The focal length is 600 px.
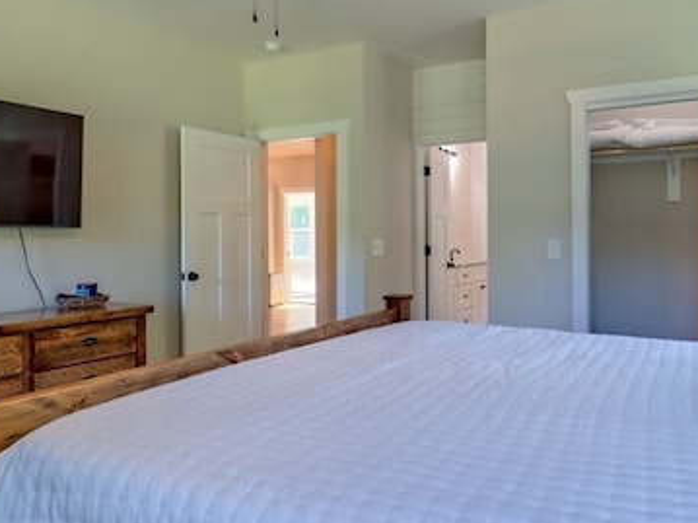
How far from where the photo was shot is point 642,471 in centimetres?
95

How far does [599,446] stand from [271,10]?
3381 millimetres

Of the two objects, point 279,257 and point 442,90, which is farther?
point 279,257

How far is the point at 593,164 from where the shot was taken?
4650 millimetres

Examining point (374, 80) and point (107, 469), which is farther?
point (374, 80)

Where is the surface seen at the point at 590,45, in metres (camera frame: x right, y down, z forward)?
(1.45, -1.29, 3.39)

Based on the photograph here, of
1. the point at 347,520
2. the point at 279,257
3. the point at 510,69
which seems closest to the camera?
the point at 347,520

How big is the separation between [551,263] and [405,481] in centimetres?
287

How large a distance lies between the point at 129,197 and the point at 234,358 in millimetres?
2524

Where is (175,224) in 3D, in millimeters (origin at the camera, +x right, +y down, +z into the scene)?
(-1217, -271, 4406)

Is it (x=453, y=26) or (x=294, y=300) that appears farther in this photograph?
(x=294, y=300)

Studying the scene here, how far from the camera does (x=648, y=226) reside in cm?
448

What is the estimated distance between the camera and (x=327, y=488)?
0.96m

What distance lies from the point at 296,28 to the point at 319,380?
3054 mm

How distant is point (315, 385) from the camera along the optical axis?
1559 mm

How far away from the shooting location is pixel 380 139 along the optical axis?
4518 millimetres

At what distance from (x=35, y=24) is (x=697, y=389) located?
12.5 ft

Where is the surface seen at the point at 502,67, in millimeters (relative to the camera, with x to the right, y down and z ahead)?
(992, -1249, 3695)

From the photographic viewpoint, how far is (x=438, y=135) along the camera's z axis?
4869 mm

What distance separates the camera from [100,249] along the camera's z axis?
3.94m

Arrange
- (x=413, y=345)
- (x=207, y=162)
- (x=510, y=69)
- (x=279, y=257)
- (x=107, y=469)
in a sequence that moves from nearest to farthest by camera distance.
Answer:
1. (x=107, y=469)
2. (x=413, y=345)
3. (x=510, y=69)
4. (x=207, y=162)
5. (x=279, y=257)

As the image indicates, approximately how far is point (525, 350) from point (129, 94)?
3257 mm

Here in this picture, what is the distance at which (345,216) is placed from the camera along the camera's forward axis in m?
4.47
